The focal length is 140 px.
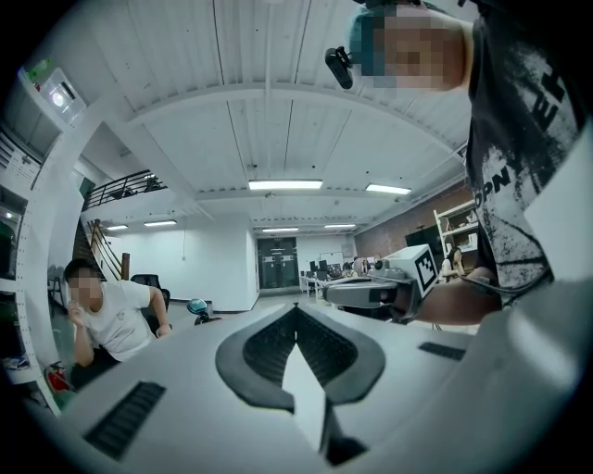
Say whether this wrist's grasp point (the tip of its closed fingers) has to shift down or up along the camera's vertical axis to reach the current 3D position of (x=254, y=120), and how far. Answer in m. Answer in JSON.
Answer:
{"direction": "up", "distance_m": 1.467}

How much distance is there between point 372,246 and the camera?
201.19 inches

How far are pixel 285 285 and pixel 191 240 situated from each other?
3451 millimetres

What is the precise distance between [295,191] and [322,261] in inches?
73.85

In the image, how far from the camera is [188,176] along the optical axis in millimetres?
2111

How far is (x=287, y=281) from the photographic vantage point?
4.940 m

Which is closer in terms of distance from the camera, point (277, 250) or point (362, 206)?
point (362, 206)

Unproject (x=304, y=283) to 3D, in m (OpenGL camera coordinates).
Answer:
(0.312, -1.758, -4.997)

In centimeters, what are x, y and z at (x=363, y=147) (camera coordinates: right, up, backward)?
(109.2, 143.4, -190.7)

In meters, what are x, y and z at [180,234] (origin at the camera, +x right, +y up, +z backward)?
(-3.452, 0.047, -3.485)

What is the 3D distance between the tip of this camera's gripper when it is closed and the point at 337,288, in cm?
10.0

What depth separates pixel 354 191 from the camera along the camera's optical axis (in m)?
3.223

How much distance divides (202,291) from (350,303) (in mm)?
4335

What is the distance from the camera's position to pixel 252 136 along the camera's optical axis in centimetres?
161.2

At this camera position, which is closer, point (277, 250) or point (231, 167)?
point (231, 167)

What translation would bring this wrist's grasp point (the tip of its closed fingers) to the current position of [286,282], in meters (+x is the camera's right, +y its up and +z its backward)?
(-0.340, -1.647, -4.825)

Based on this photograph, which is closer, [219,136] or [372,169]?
[219,136]

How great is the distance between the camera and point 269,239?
17.057ft

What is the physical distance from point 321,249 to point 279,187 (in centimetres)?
313.3

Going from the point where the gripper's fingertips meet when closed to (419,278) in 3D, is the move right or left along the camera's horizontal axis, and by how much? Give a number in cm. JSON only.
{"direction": "right", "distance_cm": 17.7}

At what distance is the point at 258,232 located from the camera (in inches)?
197.23

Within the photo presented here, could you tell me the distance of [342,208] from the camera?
4236 mm

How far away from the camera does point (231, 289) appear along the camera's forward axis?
346.9 centimetres

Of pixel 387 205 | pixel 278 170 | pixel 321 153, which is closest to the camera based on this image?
pixel 321 153

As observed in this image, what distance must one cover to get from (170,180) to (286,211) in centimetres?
302.3

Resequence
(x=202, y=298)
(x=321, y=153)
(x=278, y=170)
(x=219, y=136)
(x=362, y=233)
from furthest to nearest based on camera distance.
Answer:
(x=362, y=233), (x=202, y=298), (x=278, y=170), (x=321, y=153), (x=219, y=136)

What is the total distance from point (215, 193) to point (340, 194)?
2817mm
